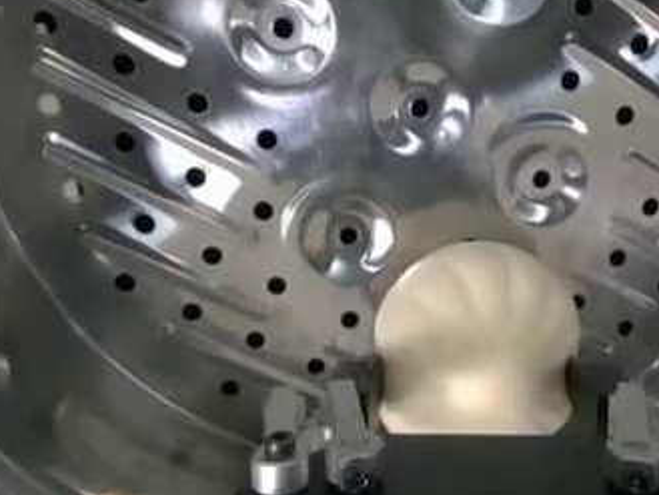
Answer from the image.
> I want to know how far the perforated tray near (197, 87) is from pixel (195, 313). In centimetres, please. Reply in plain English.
The direct distance between the perforated tray near (197, 87) and pixel (195, 313) works out to 8.1 cm.
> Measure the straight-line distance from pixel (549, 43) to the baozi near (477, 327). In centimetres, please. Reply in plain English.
A string stretched from pixel (549, 43) to the baozi near (477, 327) would measure 10.1 cm.
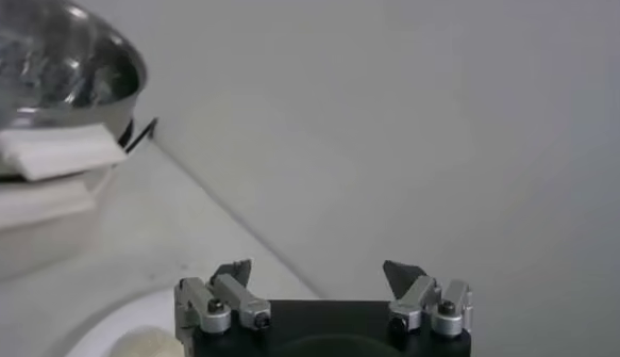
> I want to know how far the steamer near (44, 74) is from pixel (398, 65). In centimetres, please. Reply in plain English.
The direct distance between the steamer near (44, 74) and pixel (398, 65) works out to 41.5 cm.
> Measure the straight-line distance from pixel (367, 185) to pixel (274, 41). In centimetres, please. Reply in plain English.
A string stretched from pixel (367, 185) to pixel (274, 41) would measure 25.0 cm.
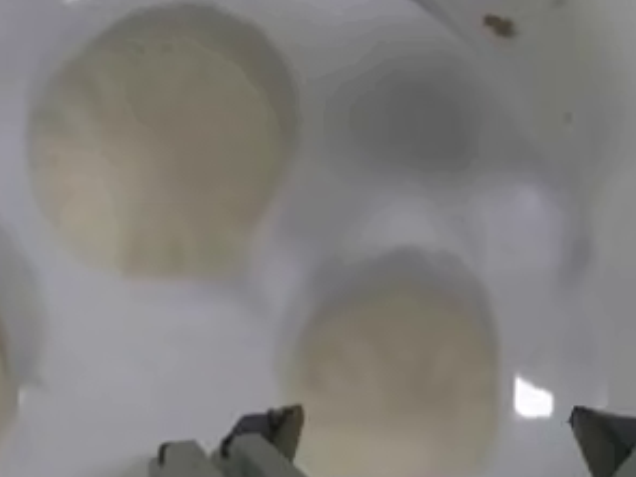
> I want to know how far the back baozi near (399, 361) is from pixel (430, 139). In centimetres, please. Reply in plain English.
The direct distance between the back baozi near (399, 361) and pixel (430, 139) works out to 8.6 cm.
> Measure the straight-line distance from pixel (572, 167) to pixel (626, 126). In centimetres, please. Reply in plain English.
A string stretched from pixel (572, 167) to pixel (626, 126) would measure 3.2 cm.
